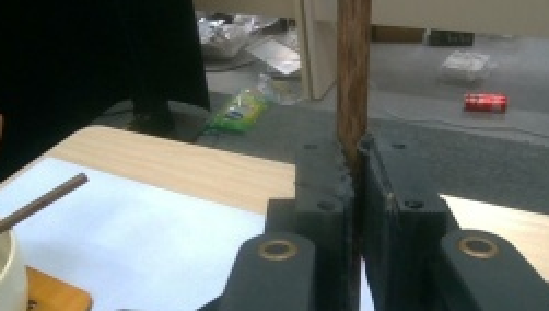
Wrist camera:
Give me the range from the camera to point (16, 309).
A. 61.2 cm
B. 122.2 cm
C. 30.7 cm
C. 30.7 cm
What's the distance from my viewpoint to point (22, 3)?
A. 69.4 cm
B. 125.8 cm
B. 125.8 cm
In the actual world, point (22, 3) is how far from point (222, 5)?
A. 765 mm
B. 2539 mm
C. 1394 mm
A. 765 mm
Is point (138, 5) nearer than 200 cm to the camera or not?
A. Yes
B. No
A. Yes
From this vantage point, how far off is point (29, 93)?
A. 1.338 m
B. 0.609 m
A. 1.338 m
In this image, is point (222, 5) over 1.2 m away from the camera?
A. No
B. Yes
B. Yes
